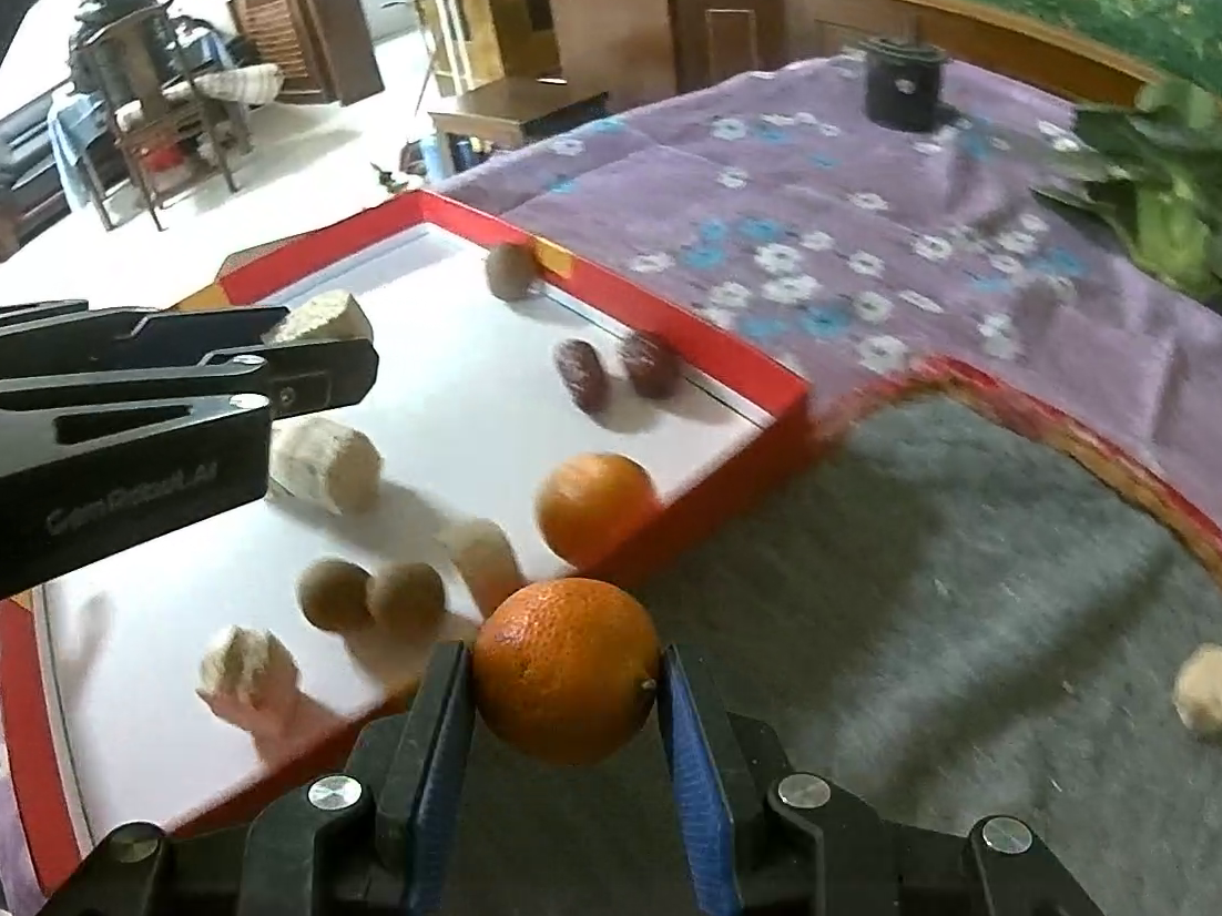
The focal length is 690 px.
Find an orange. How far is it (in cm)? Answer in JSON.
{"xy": [569, 650], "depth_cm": 10.7}
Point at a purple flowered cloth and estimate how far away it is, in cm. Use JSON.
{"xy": [846, 244], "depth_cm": 30.2}
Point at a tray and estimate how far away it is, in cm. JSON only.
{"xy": [113, 740], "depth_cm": 17.0}
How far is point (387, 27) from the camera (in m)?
3.462
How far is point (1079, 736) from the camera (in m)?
0.138
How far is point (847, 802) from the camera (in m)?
0.070
